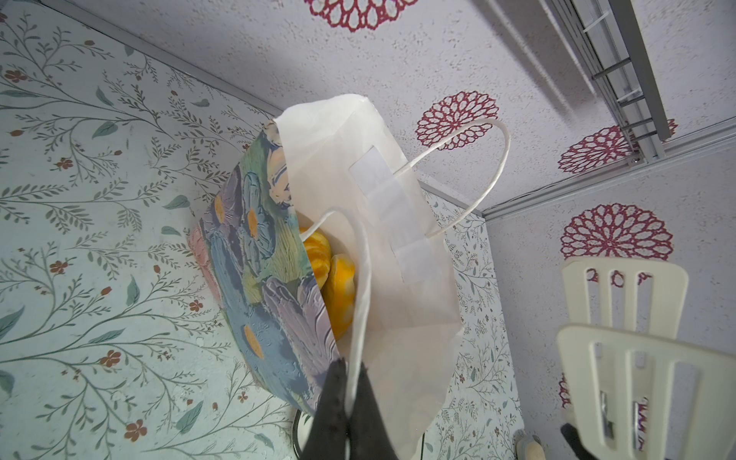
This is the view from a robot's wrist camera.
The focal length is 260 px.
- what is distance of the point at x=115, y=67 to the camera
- About 36.0 centimeters.
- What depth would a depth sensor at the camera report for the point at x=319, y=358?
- About 15.8 centimeters.
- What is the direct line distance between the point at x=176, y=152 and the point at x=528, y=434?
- About 103.5 centimeters.
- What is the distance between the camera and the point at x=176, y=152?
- About 37.6 centimeters.
